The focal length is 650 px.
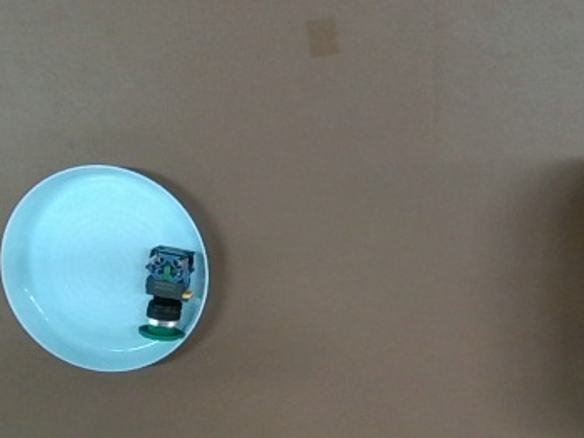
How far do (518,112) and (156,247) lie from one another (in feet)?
1.074

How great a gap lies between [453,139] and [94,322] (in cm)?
35.7

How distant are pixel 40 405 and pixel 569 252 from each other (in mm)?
505

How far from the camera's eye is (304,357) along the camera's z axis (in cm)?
58.1

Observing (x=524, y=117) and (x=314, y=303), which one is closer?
(x=524, y=117)

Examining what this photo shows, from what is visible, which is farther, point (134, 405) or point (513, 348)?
point (134, 405)

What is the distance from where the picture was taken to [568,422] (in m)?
0.564

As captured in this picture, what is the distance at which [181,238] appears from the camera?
574 millimetres

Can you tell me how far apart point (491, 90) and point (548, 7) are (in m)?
0.079

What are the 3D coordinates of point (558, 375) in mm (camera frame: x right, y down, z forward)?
(239, 141, 560)

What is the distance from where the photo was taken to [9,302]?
0.583m

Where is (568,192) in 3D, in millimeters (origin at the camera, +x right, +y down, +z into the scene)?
(235, -23, 540)

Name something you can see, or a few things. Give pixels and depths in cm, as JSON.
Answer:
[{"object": "component", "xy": [167, 293], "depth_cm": 55.4}]

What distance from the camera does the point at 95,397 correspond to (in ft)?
1.989

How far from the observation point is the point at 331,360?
579 millimetres

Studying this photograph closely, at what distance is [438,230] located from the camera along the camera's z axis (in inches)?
21.85

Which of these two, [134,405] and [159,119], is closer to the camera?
[159,119]

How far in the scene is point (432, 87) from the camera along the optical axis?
0.541 meters
